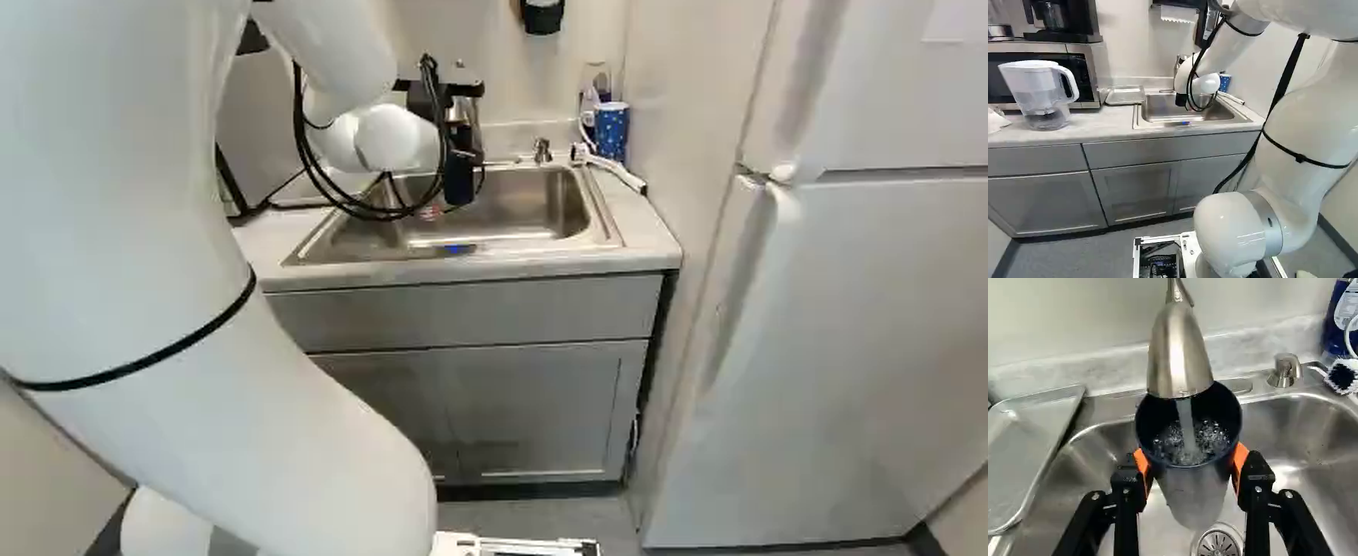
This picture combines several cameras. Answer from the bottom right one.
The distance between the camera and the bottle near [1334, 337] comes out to 0.346 m.
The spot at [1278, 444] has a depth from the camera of 0.413 m.
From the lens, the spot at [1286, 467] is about 0.428 m away.
